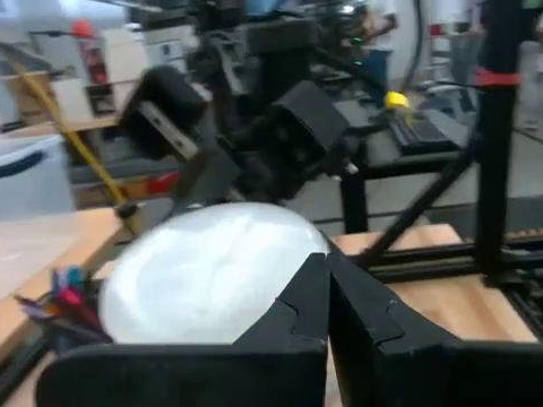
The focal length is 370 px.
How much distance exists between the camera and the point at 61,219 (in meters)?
0.841

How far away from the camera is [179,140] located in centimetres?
26.0

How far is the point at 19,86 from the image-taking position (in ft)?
6.897

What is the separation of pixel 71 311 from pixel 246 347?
574 millimetres

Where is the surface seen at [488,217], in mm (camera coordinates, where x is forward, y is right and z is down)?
(521, 324, 21)

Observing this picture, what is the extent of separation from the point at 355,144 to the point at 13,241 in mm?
761

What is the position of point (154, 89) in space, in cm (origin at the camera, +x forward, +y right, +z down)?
(24.6, -7.6, -7.5)

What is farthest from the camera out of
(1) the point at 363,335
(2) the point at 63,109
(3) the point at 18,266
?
(2) the point at 63,109

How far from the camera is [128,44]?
74.19 inches

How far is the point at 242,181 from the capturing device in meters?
0.264

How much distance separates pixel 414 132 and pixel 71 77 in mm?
1766

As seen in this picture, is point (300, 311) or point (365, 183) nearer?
point (300, 311)

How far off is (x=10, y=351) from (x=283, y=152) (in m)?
0.615

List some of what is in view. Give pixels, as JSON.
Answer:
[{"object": "globe", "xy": [274, 254]}]

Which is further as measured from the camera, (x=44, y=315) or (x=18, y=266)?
(x=18, y=266)

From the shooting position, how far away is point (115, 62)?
1.899 meters

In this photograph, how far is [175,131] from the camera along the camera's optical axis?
0.841 feet

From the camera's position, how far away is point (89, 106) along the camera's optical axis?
6.453 ft
